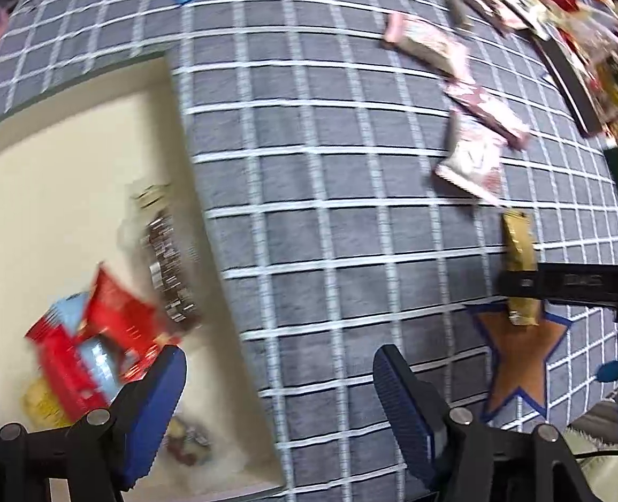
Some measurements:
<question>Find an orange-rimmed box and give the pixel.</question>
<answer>Orange-rimmed box not found.</answer>
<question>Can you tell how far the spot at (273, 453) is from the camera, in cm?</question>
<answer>16.9</answer>
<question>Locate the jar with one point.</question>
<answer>Jar not found.</answer>
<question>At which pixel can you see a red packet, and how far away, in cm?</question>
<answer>(65, 367), 14.4 centimeters</answer>
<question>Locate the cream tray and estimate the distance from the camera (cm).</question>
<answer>(36, 180), 17.4 centimeters</answer>
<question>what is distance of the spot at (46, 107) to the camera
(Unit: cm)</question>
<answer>16.4</answer>
